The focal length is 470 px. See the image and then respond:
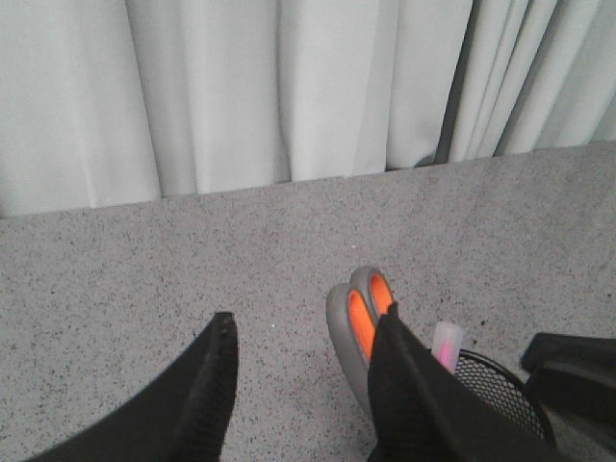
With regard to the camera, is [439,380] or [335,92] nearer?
[439,380]

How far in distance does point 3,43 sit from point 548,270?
0.543 metres

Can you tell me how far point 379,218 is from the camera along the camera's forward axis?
21.02 inches

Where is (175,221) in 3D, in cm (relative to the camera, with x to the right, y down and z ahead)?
(-13.6, 1.0, 48.8)

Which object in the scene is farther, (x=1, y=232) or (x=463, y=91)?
(x=463, y=91)

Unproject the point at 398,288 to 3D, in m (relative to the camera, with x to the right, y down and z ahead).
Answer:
(0.086, 0.073, 0.453)

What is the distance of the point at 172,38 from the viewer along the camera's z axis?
428 millimetres

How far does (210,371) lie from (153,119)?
43.4 cm

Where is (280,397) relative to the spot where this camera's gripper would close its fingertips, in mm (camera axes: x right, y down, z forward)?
(-20, 104, 236)

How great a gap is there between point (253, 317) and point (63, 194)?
0.781 feet

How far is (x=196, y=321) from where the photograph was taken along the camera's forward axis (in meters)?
0.396

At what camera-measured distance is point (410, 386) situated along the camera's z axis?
0.272 feet

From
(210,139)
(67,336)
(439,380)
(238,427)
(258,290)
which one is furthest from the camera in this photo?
(210,139)

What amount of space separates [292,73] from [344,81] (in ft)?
0.182

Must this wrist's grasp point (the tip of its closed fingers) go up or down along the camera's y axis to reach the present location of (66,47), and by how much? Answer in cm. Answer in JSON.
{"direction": "up", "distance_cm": 16.2}

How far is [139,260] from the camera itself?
0.441 m

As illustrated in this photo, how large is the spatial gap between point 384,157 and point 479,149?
6.83 inches

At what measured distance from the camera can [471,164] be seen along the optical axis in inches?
25.61

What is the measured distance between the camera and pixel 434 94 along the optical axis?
0.610m

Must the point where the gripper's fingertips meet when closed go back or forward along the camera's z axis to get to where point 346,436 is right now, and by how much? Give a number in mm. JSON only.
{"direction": "forward", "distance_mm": 219}

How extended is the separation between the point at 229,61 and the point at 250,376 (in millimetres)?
279

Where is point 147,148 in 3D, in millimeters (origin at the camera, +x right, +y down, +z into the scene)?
(-160, -63, 475)

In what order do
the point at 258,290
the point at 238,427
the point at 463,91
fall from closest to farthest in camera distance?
the point at 238,427 → the point at 258,290 → the point at 463,91

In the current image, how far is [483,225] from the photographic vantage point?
54.7 centimetres

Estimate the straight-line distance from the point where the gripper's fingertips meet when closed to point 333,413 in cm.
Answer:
25.8

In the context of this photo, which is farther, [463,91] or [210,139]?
[463,91]

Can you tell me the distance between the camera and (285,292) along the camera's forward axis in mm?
433
